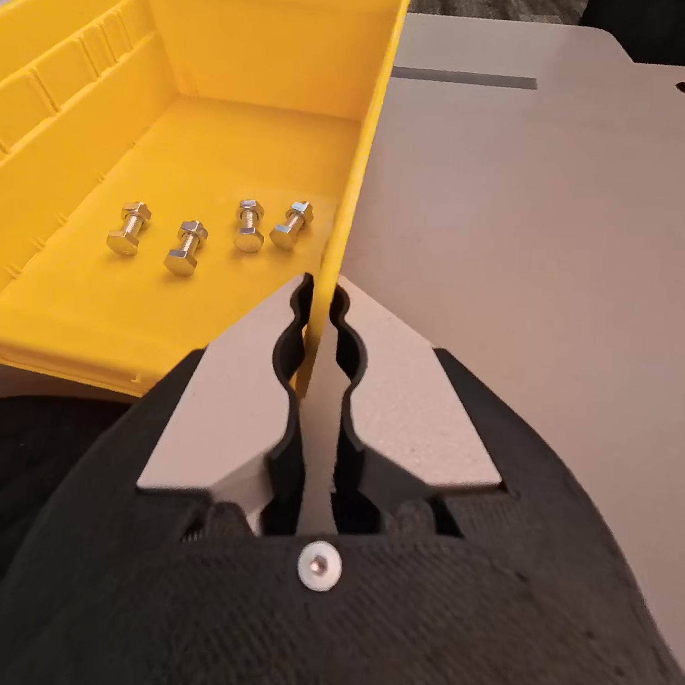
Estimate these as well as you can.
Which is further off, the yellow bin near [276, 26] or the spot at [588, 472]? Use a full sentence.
From the camera's viewpoint, the farther of the yellow bin near [276, 26] and the spot at [588, 472] is the yellow bin near [276, 26].
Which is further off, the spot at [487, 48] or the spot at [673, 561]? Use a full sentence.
From the camera's viewpoint, the farther of the spot at [487, 48] and the spot at [673, 561] is the spot at [487, 48].
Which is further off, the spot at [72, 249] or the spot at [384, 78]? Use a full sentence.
From the camera's viewpoint, the farther of the spot at [72, 249] and the spot at [384, 78] is the spot at [72, 249].
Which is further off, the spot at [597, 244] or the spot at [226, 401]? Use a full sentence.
From the camera's viewpoint, the farther of the spot at [597, 244] and the spot at [226, 401] is the spot at [597, 244].
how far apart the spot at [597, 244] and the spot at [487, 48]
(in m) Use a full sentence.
A straight line from the spot at [597, 244] to the spot at [487, 48] would be 0.305 m long.
